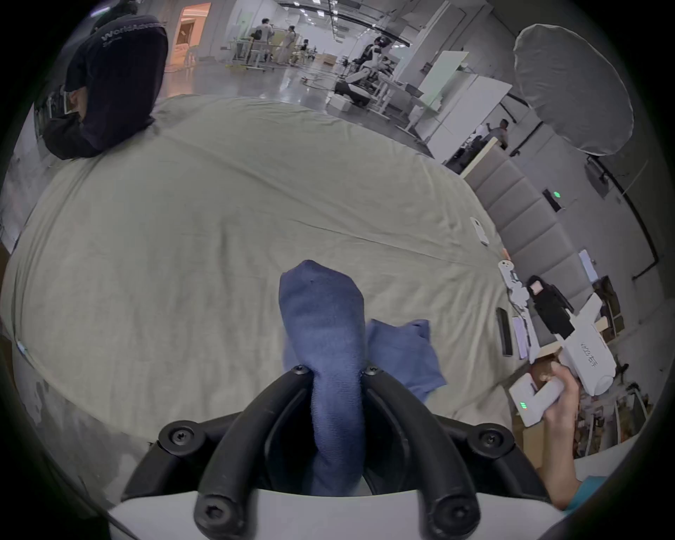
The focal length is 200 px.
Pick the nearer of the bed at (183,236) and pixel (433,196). bed at (183,236)
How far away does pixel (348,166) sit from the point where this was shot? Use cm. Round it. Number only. 54
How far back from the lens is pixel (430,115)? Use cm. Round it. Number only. 286
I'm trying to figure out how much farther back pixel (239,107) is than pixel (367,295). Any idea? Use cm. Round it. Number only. 20
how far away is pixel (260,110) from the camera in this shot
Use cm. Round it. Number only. 58
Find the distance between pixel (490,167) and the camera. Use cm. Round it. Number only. 87
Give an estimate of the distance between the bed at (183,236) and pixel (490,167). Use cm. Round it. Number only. 143
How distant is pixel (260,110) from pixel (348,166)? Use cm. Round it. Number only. 46
